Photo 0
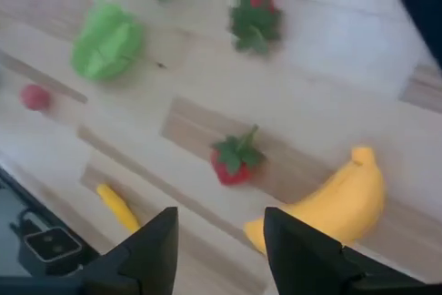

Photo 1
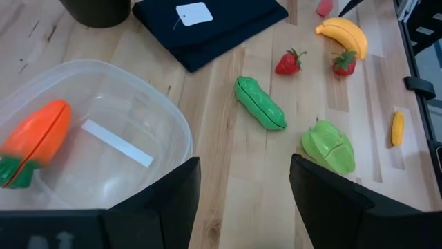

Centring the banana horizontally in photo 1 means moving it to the left.
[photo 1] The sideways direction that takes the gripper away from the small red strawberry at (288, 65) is left.
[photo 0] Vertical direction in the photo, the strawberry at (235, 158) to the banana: down.
